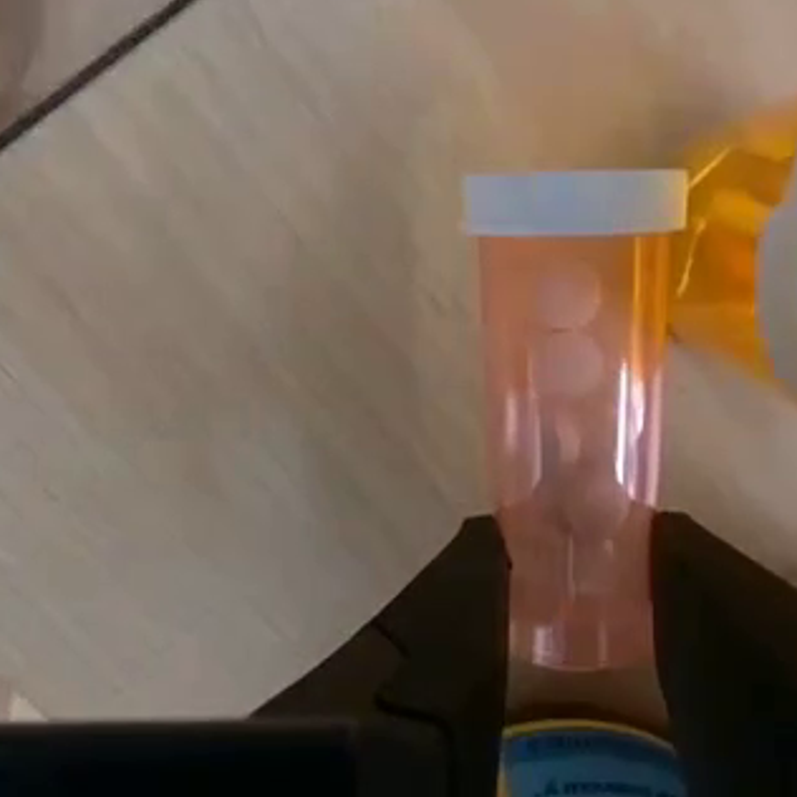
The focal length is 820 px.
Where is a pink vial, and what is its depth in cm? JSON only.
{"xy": [573, 230], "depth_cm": 9.3}
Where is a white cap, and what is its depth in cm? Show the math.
Position in the image: (629, 203)
Endpoints: (464, 207), (684, 201)
Span in the image = sqrt((684 - 464)^2 + (207 - 201)^2) = 220 px
Physical span ≈ 2.5 cm
Depth = focal length * physical span / span in the image = 820 * 2.5 / 220 = 9.3 cm
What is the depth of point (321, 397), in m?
0.13
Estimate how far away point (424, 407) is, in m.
0.13
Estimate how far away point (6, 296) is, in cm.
12.2
